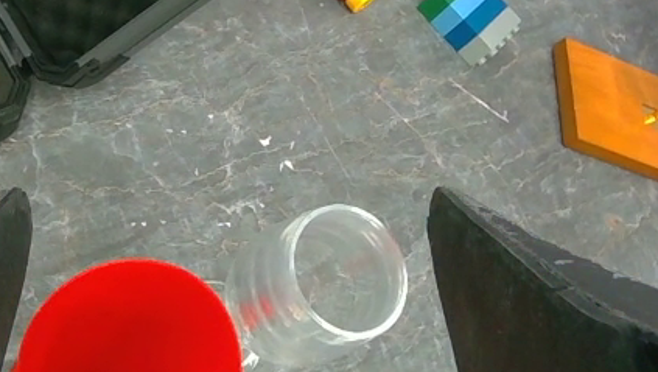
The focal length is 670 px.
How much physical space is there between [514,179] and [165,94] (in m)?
0.321

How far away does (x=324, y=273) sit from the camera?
12.88 inches

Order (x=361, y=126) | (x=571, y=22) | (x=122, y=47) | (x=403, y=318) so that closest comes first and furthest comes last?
(x=122, y=47) → (x=403, y=318) → (x=361, y=126) → (x=571, y=22)

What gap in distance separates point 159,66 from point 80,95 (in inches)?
2.64

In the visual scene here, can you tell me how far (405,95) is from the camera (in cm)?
59.9

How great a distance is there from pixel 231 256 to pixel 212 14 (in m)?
0.199

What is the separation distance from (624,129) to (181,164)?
0.452 meters

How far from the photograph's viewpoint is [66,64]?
1.287 ft

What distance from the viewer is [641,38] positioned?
81.1cm

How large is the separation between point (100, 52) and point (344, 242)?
0.191 metres

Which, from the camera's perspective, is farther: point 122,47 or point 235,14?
point 235,14

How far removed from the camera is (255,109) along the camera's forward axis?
0.520 metres

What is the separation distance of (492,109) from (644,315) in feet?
1.890

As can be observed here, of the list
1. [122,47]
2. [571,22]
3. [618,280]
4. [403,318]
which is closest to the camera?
[618,280]

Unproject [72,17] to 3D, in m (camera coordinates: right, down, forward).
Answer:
(-0.162, -0.106, 0.400)

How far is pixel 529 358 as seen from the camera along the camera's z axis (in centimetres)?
10.6

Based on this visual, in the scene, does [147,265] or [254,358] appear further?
[254,358]

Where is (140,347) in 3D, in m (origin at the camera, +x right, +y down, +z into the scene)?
(-0.081, 0.069, 0.285)

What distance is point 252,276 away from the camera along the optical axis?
0.316 metres

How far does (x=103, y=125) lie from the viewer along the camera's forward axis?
453mm

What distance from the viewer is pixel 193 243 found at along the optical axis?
0.457 metres

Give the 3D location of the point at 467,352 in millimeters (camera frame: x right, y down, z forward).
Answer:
(25, 30, 132)
